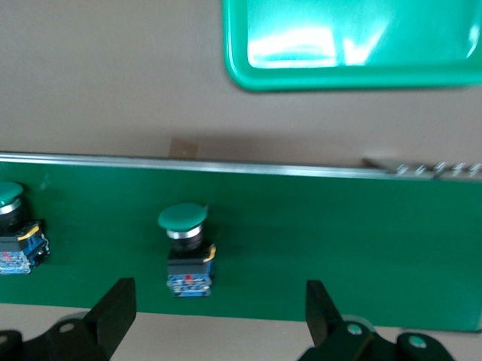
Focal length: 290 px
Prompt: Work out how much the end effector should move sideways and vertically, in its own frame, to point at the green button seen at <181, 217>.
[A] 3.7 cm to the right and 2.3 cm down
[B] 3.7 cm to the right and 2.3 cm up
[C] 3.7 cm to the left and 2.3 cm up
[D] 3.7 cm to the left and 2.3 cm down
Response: [C]

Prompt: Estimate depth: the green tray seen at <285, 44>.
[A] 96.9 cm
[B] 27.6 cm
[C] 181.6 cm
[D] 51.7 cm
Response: [B]

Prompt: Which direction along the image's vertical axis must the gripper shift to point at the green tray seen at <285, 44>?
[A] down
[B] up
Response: [B]

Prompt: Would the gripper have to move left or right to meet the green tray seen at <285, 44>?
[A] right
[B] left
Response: [A]

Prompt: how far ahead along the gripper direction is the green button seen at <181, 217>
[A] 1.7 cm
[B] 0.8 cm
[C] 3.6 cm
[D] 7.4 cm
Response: [D]

